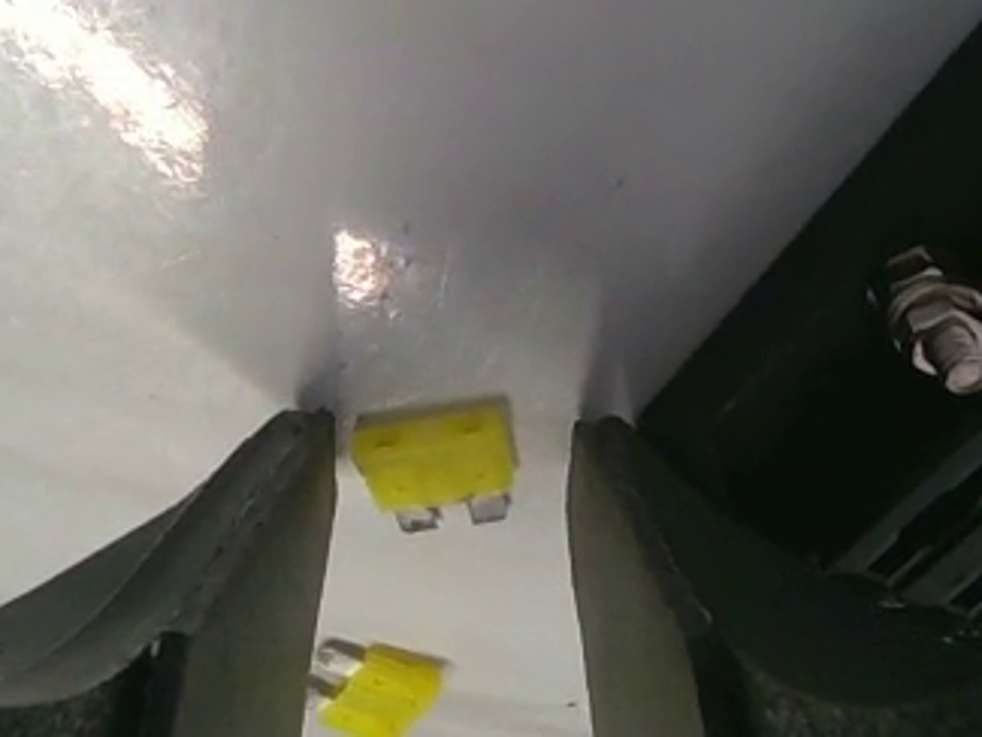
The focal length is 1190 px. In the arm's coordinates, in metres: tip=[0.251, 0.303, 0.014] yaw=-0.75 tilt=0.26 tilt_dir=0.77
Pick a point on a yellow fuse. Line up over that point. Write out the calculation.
Yellow fuse: pixel (424, 463)
Where the gripper would land: (425, 435)
Gap right in the image ≈ 0.000 m
Gap up in the image ≈ -0.003 m
Image right, in the arm's axes = (cos(yaw), sin(yaw)) = (cos(-0.75), sin(-0.75)) = (0.732, -0.682)
Image up, in the arm's axes = (-sin(yaw), cos(yaw)) = (0.682, 0.732)
Move = gap right × image right + gap up × image up = 0.000 × (0.732, -0.682) + (-0.003) × (0.682, 0.732) = (-0.002, -0.002) m
New position = tip + move = (0.251, 0.303) + (-0.002, -0.002) = (0.249, 0.301) m
Length of the move = √((-0.002)² + (-0.002)²) = 0.003 m
Lined up before moving (within 0.02 m)? 0.003 < 0.02, so yes
